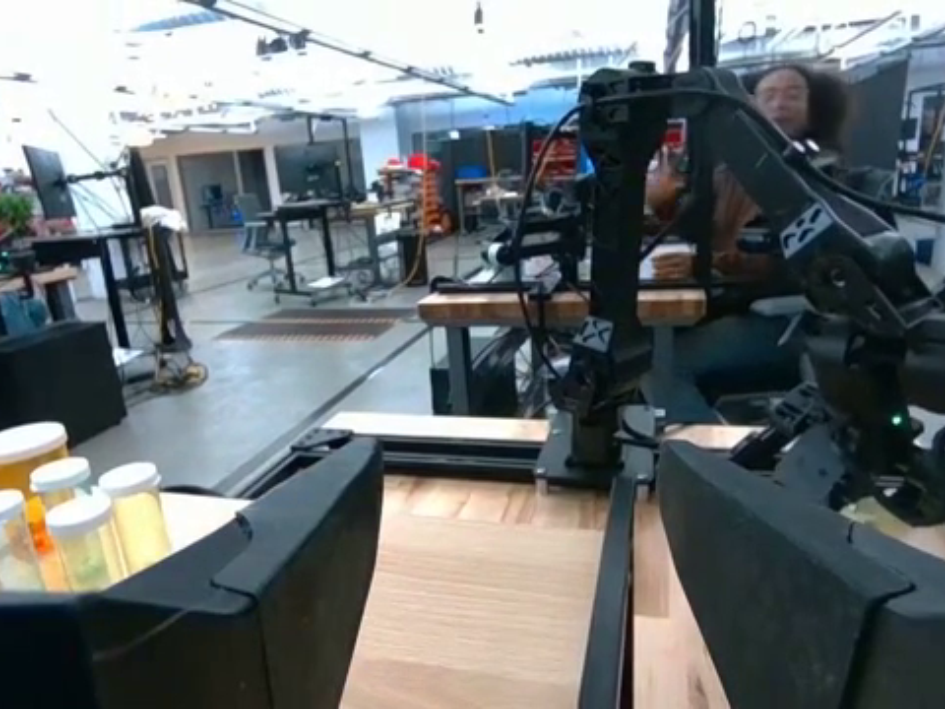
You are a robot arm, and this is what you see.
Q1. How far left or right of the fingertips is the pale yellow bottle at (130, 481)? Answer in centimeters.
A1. 18.2 centimeters to the left

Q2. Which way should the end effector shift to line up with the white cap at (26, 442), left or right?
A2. Left

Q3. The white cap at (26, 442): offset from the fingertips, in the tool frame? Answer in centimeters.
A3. 26.7 centimeters to the left; 11.2 centimeters down; 22.6 centimeters forward

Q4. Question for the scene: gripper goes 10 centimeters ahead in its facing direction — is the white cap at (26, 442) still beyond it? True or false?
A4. True

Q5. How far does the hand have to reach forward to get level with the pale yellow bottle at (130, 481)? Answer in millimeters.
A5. ~179 millimeters

